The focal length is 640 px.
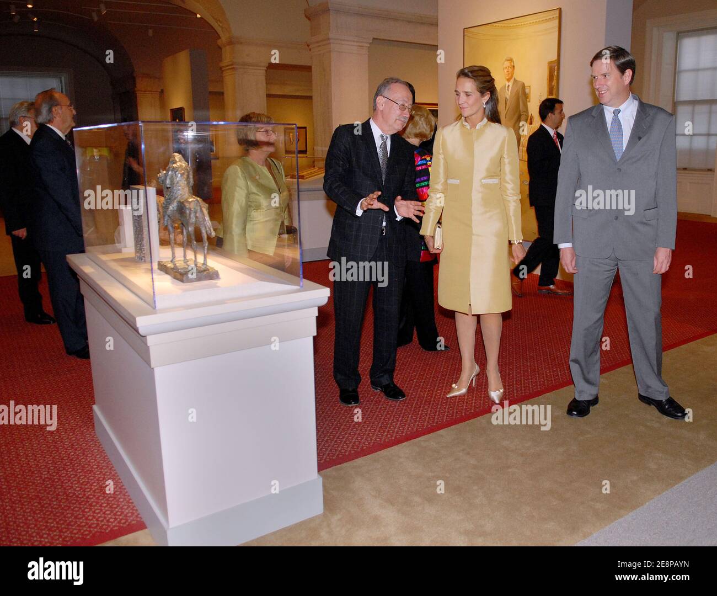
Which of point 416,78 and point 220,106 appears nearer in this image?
point 416,78

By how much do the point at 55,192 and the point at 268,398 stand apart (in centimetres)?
277

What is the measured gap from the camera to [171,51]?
1683 cm

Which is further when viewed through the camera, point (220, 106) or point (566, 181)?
point (220, 106)

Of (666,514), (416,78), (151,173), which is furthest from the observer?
(416,78)

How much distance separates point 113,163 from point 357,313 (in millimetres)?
1531

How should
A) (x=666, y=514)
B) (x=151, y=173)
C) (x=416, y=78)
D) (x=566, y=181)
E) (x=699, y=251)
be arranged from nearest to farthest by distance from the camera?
(x=151, y=173), (x=666, y=514), (x=566, y=181), (x=699, y=251), (x=416, y=78)

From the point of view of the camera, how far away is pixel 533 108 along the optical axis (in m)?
6.96

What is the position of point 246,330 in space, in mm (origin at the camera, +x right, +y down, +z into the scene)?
(-404, 117, 2332)

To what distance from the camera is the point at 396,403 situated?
12.4ft

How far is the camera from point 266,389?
2.43m

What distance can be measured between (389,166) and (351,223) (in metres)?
0.38

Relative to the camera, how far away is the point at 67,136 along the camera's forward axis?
4500 mm

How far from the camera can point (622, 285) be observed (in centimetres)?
352

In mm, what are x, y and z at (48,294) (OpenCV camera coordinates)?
(-3232, -32, 6730)

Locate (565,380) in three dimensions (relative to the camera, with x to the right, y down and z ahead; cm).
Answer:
(132, 53, 412)

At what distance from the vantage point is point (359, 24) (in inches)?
407

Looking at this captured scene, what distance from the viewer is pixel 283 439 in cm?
252

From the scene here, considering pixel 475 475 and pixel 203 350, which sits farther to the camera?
pixel 475 475

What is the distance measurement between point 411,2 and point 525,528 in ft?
34.1

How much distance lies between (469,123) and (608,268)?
1052 millimetres

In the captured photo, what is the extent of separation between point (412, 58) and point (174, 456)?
13496 mm

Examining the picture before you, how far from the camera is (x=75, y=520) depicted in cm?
262
